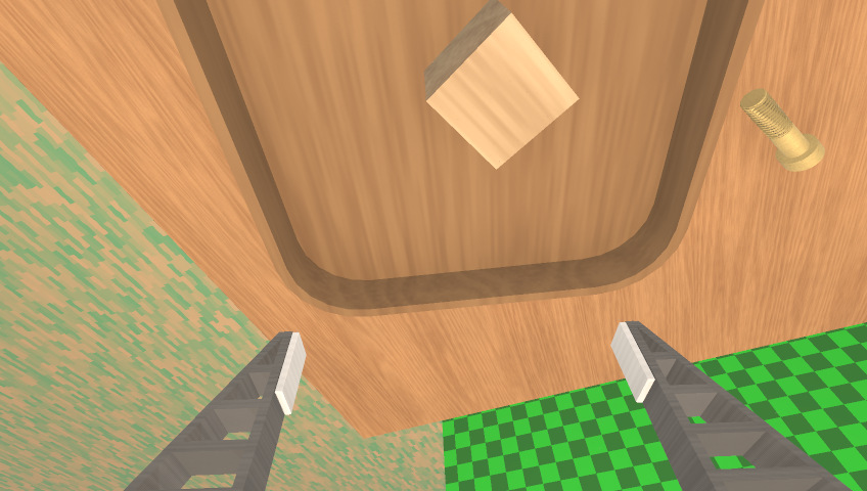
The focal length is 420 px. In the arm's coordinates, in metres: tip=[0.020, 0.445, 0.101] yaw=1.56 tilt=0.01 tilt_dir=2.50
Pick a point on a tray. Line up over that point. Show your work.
Tray: at (421, 193)
Going straight down, the gripper lands at: (444, 200)
Gap right in the image ≈ -0.011 m
Gap up in the image ≈ 0.005 m
Image right, in the arm's axes = (cos(yaw), sin(yaw)) = (cos(1.56), sin(1.56)) = (0.011, 1.000)
Image up, in the arm's axes = (-sin(yaw), cos(yaw)) = (-1.000, 0.011)
Move = gap right × image right + gap up × image up = -0.011 × (0.011, 1.000) + 0.005 × (-1.000, 0.011) = (-0.005, -0.011) m
New position = tip + move = (0.020, 0.445) + (-0.005, -0.011) = (0.015, 0.434) m
Length of the move = √((-0.005)² + (-0.011)²) = 0.012 m
Already lined up (within 0.02 m)? 0.012 < 0.02, so yes
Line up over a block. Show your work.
Block: at (496, 85)
Going straight down, the gripper lands at: (444, 200)
Gap right in the image ≈ 0.014 m
Gap up in the image ≈ 0.066 m
Image right, in the arm's axes = (cos(yaw), sin(yaw)) = (cos(1.56), sin(1.56)) = (0.011, 1.000)
Image up, in the arm's axes = (-sin(yaw), cos(yaw)) = (-1.000, 0.011)
Move = gap right × image right + gap up × image up = 0.014 × (0.011, 1.000) + 0.066 × (-1.000, 0.011) = (-0.066, 0.015) m
New position = tip + move = (0.020, 0.445) + (-0.066, 0.015) = (-0.046, 0.460) m
Length of the move = √((-0.066)² + 0.015²) = 0.068 m
Already lined up (within 0.02 m)? 0.068 ≥ 0.02, so no
